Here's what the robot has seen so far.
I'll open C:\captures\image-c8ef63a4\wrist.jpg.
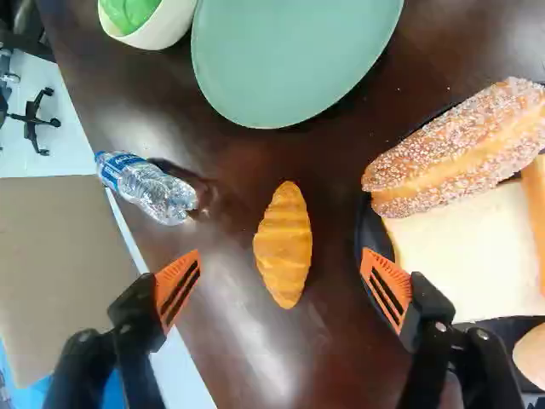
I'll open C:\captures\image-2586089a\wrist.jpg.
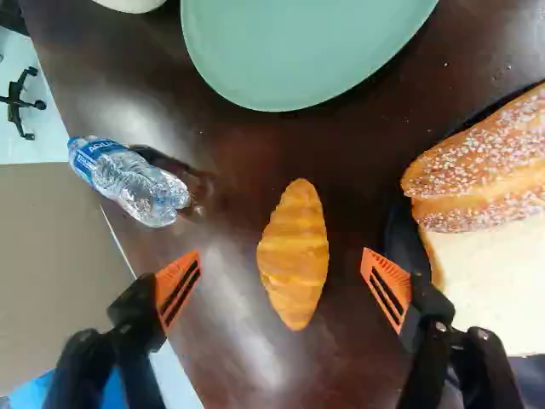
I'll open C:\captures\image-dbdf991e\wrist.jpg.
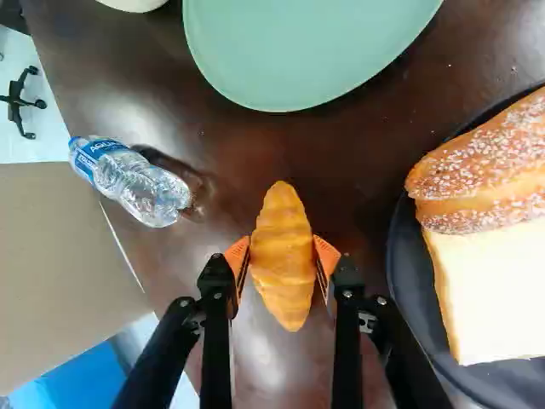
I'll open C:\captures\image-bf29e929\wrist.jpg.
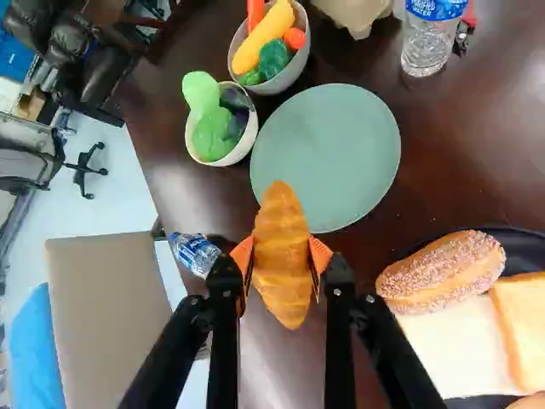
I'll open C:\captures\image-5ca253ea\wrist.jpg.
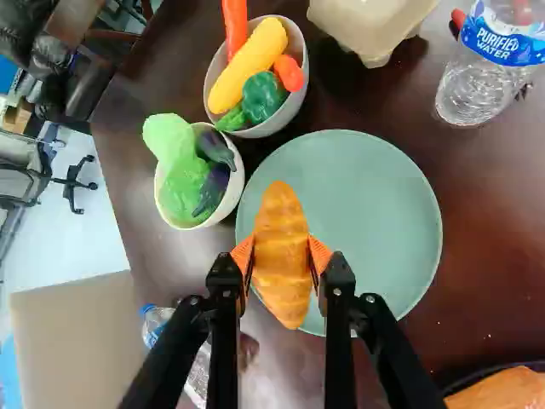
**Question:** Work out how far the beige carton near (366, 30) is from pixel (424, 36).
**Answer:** I get 8.6 cm.

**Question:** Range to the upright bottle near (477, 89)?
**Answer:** 16.7 cm or so.

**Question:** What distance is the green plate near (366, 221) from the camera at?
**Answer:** Its depth is about 24.1 cm.

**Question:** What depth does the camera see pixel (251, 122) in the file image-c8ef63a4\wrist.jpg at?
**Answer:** About 24.4 cm from the camera.

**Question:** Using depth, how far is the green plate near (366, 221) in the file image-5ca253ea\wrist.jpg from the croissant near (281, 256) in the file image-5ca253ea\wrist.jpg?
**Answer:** Around 12.6 cm, point to point.

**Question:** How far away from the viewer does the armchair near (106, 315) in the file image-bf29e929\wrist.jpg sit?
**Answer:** Roughly 53.4 cm from the viewpoint.

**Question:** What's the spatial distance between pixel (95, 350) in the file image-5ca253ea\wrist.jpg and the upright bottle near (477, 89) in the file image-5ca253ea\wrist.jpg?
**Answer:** They're about 85.8 cm apart.

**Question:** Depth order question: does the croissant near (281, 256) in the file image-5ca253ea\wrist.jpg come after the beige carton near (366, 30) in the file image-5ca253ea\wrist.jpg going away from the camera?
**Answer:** No.

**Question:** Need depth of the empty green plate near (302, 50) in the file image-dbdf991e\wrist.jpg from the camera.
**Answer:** 18.3 cm or so.

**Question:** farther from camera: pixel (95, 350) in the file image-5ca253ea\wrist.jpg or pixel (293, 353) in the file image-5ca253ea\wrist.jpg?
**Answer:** Pixel (95, 350) in the file image-5ca253ea\wrist.jpg lies farther out.

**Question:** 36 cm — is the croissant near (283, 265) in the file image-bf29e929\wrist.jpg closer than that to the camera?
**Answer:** Yes.

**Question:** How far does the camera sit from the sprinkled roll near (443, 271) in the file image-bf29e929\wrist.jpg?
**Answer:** Approximately 20.7 cm.

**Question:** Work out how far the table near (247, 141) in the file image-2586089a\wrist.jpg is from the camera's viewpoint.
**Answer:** 21.8 cm from the camera.

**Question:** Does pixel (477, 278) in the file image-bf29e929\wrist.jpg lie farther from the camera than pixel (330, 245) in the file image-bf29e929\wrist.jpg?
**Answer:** No.

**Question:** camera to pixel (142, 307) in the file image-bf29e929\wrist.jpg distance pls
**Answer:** Around 60.3 cm.

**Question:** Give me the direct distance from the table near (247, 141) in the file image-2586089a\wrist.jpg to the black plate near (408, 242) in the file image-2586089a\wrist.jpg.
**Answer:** Around 18.0 cm, point to point.

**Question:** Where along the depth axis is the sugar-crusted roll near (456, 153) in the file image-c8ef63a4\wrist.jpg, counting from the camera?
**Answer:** It's 12.9 cm away.

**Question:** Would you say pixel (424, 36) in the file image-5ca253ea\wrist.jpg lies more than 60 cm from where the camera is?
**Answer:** No.

